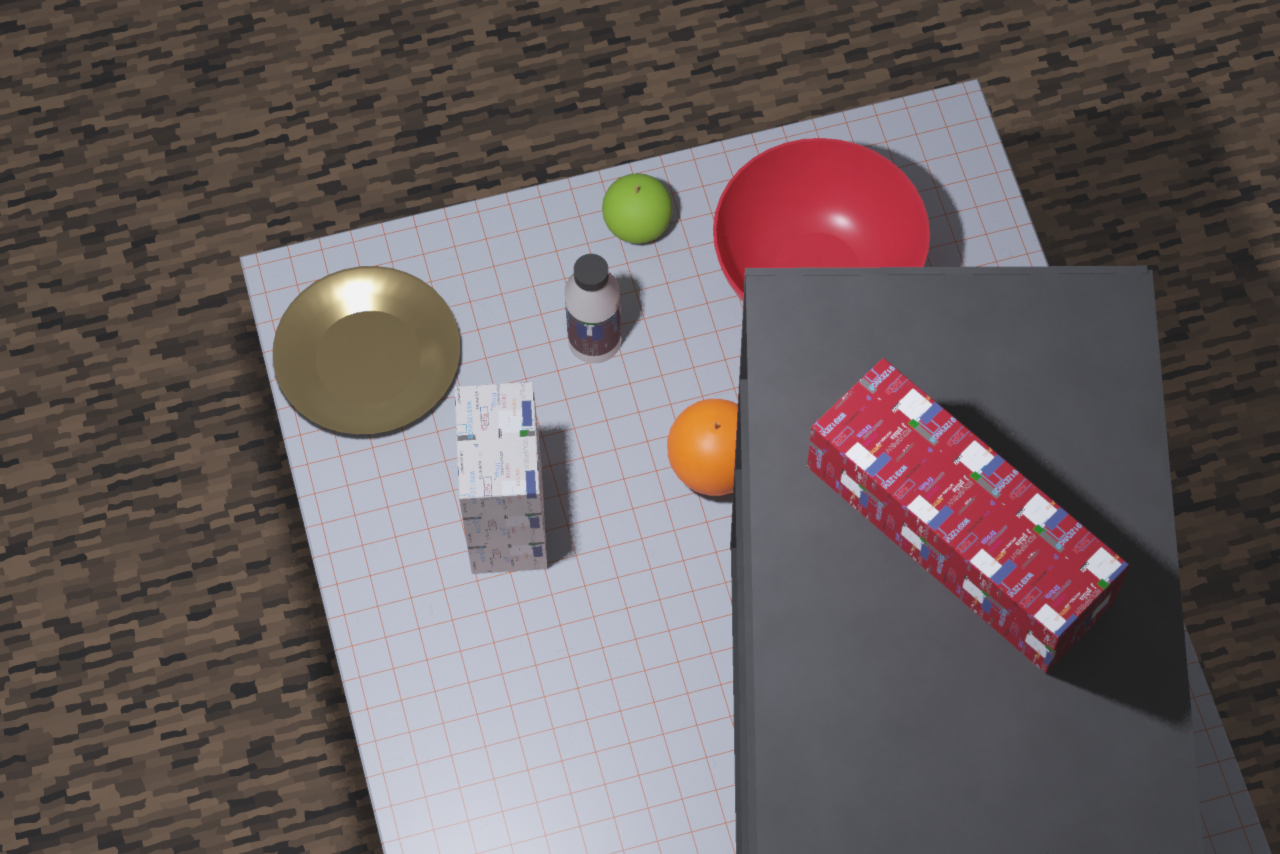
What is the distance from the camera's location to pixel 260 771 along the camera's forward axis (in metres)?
2.998

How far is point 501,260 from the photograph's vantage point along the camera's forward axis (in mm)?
2545

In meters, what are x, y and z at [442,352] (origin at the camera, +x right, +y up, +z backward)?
(-0.175, 0.066, -2.490)

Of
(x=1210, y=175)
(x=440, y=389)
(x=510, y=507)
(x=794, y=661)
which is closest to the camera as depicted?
(x=794, y=661)

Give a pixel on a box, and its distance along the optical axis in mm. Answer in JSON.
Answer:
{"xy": [500, 477], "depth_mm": 2274}

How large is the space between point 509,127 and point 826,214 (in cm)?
85.9

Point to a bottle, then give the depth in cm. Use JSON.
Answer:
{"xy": [593, 310], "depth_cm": 241.1}

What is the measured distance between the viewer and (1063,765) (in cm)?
181.2

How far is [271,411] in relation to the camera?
3176 millimetres

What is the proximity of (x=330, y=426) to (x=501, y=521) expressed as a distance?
222mm

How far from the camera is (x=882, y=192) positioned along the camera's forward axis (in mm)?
2522

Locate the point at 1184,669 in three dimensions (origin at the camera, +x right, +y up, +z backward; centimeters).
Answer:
(35.7, -15.9, -183.9)

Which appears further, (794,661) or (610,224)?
(610,224)

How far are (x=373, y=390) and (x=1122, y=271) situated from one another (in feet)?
2.562

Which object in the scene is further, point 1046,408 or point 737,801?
point 737,801

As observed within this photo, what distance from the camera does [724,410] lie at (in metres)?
2.398

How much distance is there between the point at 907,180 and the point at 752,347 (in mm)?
594

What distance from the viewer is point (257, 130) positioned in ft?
10.928

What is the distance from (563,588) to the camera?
7.908 feet
